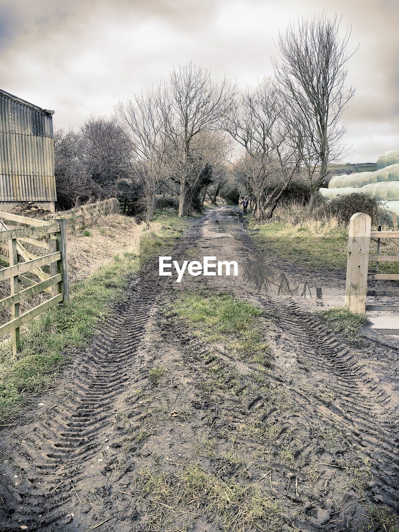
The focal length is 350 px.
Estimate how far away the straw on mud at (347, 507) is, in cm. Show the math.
Endpoints: (330, 514), (365, 498)
Real size ~ 27.9 cm
Size in the image = sqrt((365 - 330)**2 + (514 - 498)**2) = 38 px
Distance from the camera = focal length * real size / size in the image = 350 * 27.9 / 38 = 257.0 cm
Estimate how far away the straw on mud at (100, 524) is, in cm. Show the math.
Endpoints: (90, 529), (112, 516)
Real size ~ 17.8 cm
Size in the image = sqrt((112 - 90)**2 + (529 - 516)**2) = 26 px
Distance from the camera = focal length * real size / size in the image = 350 * 17.8 / 26 = 239.6 cm
